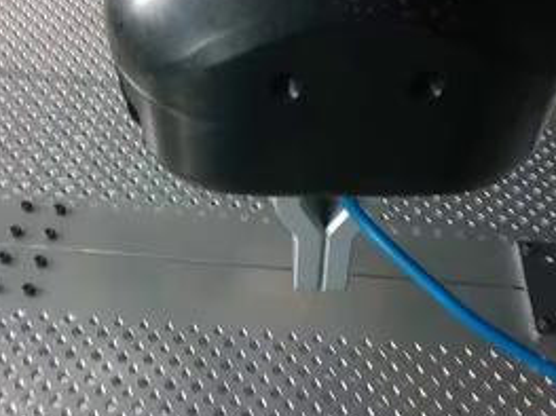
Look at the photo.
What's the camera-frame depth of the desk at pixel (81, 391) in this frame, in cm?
Roughly 46.8 cm
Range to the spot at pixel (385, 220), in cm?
Roughly 60.0 cm
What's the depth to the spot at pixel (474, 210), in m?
Roughly 0.614 m
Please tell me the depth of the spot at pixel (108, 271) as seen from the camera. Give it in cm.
Roughly 54.3 cm
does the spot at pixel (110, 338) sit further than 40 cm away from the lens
Yep
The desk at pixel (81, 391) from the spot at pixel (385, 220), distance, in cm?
Roughly 30.5 cm
